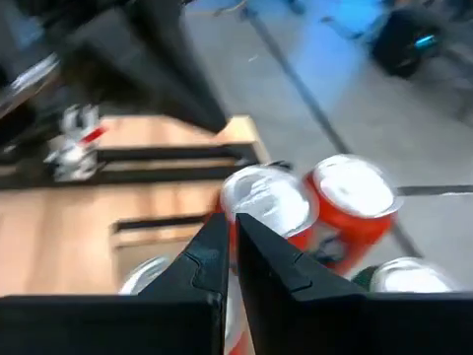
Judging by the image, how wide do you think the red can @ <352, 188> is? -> 6.1 cm.
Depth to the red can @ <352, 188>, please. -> 21.0 cm.
